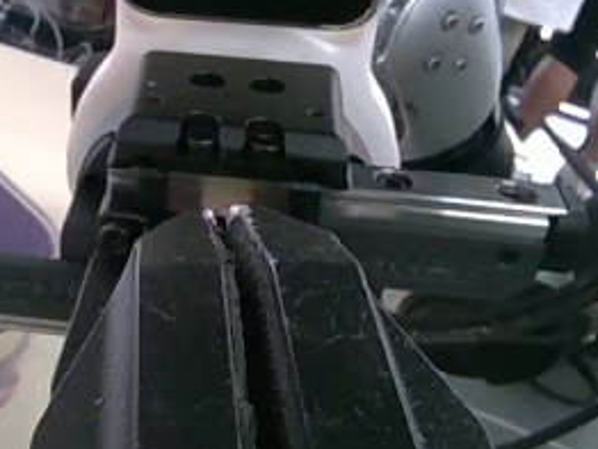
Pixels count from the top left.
Of the spot at (190, 44) and the spot at (295, 409), which sits deeper in the scene?

Ranking the spot at (190, 44) and the spot at (295, 409) by depth, the farther comes out as the spot at (190, 44).

In this picture, how far from the camera is the spot at (322, 399) in centimeters?

The spot at (322, 399) sits 6.4 centimetres from the camera.

Is the separation between the spot at (147, 213) and the camera under 19 centimetres? Yes or no?

Yes

